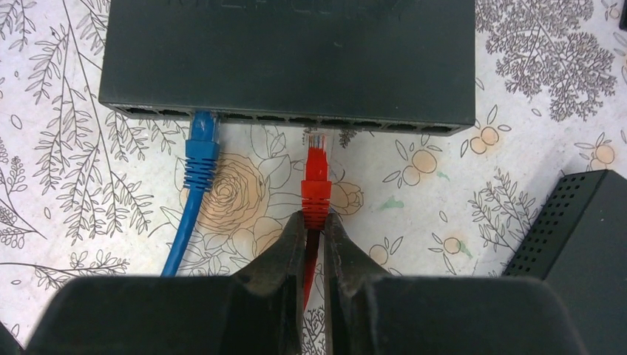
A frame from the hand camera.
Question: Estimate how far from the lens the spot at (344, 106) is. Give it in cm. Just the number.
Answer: 13.4

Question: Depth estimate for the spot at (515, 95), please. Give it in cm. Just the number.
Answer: 16.3

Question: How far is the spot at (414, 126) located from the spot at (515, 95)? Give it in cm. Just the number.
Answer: 6.3

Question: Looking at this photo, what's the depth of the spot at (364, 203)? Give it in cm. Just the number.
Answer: 15.5

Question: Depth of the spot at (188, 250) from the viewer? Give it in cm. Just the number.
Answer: 15.0

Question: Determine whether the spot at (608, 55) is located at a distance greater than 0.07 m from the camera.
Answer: yes

